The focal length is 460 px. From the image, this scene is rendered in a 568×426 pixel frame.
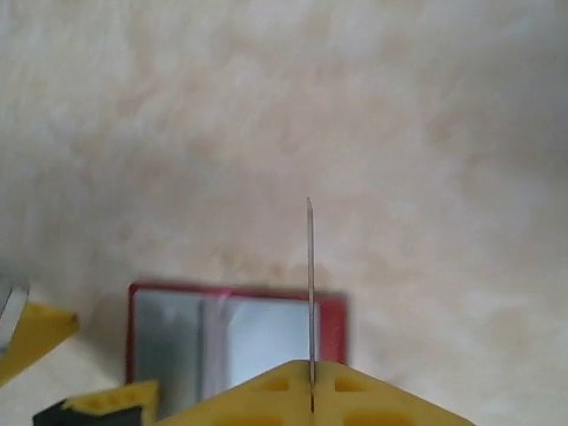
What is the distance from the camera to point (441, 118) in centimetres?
21.8

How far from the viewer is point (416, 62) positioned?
228mm

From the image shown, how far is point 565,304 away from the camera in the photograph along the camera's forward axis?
0.183 meters

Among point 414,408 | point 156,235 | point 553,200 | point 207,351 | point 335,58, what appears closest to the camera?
point 414,408

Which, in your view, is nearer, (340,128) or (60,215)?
(340,128)

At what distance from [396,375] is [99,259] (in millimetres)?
234

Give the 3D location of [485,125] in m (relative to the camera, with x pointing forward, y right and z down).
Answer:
(0.207, 0.093, -0.040)

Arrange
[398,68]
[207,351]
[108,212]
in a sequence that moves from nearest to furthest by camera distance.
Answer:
[398,68]
[207,351]
[108,212]

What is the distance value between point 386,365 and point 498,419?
54 mm

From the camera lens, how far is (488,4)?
210 millimetres

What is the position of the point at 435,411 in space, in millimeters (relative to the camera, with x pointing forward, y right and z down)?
(69, 23, 30)

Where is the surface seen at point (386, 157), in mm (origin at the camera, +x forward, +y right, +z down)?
(232, 52, -28)

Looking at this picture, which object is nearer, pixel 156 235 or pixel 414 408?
pixel 414 408

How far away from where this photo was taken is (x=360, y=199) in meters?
0.238

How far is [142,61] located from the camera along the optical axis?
13.53 inches

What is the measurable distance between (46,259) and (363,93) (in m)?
0.293

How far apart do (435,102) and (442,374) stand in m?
0.128

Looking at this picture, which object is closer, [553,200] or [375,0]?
[553,200]

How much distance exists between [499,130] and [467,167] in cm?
2.2

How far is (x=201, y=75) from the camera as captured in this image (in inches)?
12.17

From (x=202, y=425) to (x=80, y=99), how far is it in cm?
36.9

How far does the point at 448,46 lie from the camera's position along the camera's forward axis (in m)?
0.219

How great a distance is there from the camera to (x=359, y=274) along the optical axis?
235 mm
